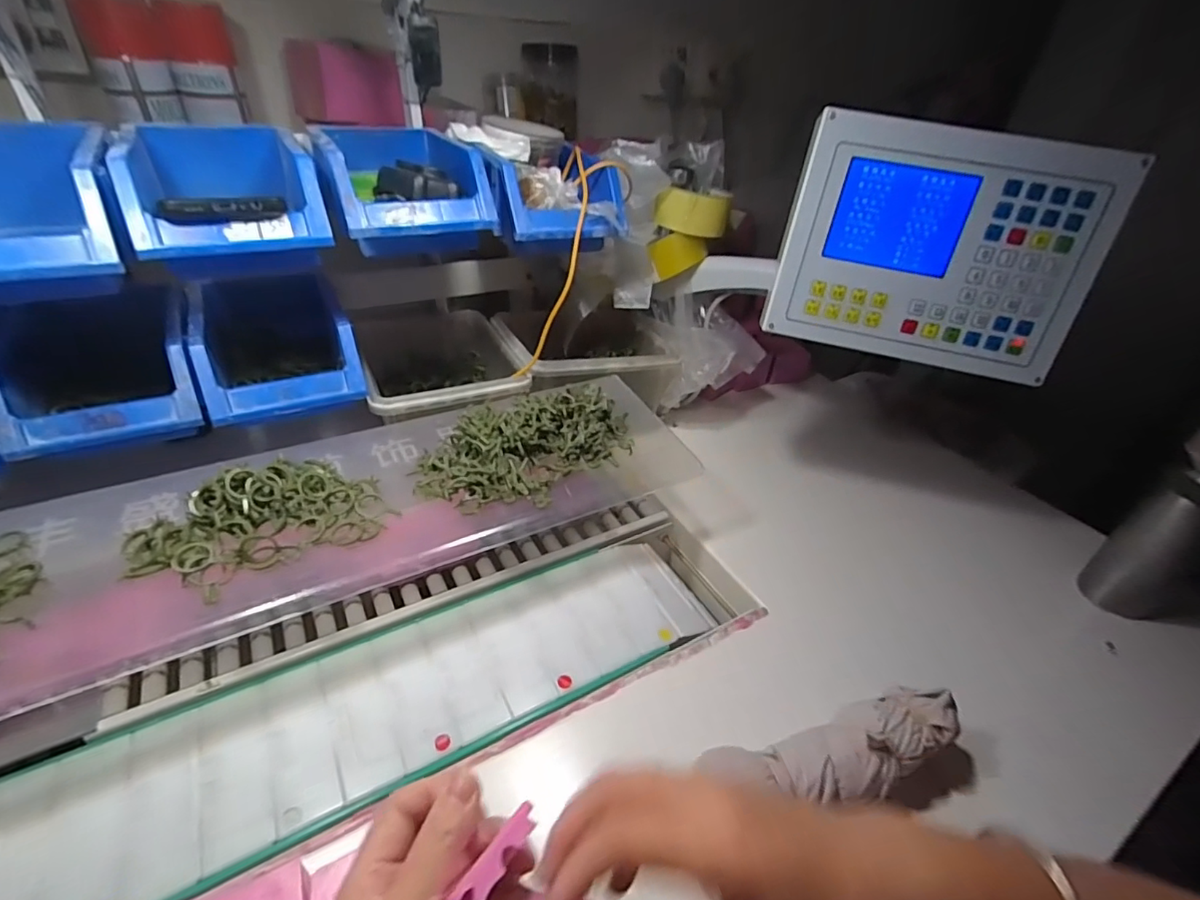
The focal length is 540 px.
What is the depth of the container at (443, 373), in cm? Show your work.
Edges: (368, 406), (532, 378)
True size ≈ 19.0 cm
Size in the image = sqrt((532 - 368)^2 + (406 - 378)^2) = 166 px
Distance from the camera = focal length * true size / size in the image = 540 * 19.0 / 166 = 61.8 cm
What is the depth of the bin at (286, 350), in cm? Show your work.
Edges: (190, 361), (353, 331)
True size ≈ 15.5 cm
Size in the image = sqrt((353 - 190)^2 + (361 - 331)^2) = 166 px
Distance from the camera = focal length * true size / size in the image = 540 * 15.5 / 166 = 50.4 cm
